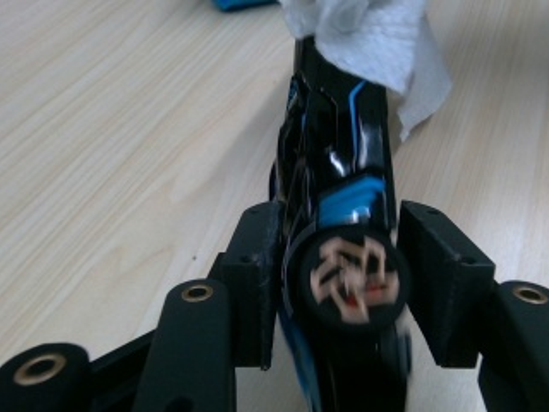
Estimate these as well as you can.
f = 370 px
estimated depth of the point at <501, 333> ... 5.9 cm
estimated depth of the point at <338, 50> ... 8.7 cm
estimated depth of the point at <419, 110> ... 16.4 cm
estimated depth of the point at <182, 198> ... 17.5 cm
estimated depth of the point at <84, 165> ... 19.8 cm
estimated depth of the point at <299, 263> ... 7.3 cm
